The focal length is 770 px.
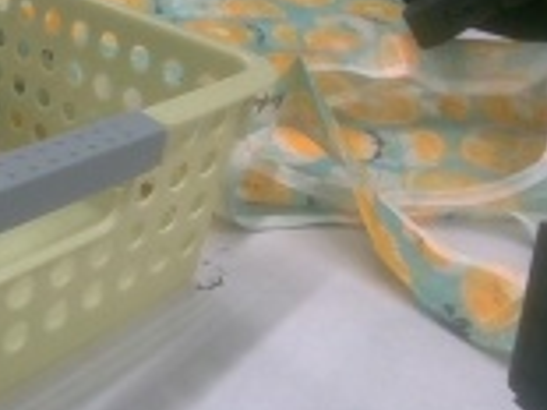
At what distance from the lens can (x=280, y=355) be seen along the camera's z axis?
254 millimetres

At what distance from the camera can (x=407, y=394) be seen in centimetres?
25.3

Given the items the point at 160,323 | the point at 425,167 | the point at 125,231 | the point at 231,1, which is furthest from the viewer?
the point at 231,1

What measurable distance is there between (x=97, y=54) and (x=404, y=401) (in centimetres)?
15.5

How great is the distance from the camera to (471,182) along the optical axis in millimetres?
379

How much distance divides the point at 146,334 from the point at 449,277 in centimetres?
11.9

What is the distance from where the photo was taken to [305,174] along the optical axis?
0.34 meters

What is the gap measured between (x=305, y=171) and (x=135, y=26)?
114 mm

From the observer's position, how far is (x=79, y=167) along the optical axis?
0.539 ft

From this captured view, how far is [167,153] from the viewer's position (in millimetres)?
212

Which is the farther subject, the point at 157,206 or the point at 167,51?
the point at 167,51

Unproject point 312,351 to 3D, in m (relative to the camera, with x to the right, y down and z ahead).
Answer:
(0.011, 0.048, 0.259)

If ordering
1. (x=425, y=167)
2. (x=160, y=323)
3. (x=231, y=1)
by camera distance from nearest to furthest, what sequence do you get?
(x=160, y=323) < (x=425, y=167) < (x=231, y=1)

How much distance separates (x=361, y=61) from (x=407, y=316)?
0.601 feet

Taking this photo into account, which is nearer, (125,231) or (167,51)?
(125,231)

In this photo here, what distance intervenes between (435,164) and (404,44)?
0.08 m

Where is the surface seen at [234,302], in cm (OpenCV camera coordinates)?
(-1.4, 3.4, 27.2)

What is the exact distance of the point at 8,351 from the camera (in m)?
0.20

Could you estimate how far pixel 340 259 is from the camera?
0.31m

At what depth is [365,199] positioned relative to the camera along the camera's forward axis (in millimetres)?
332

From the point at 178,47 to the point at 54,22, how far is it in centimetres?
5.9

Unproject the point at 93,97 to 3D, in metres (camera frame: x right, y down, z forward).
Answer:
(-0.067, -0.040, 0.280)
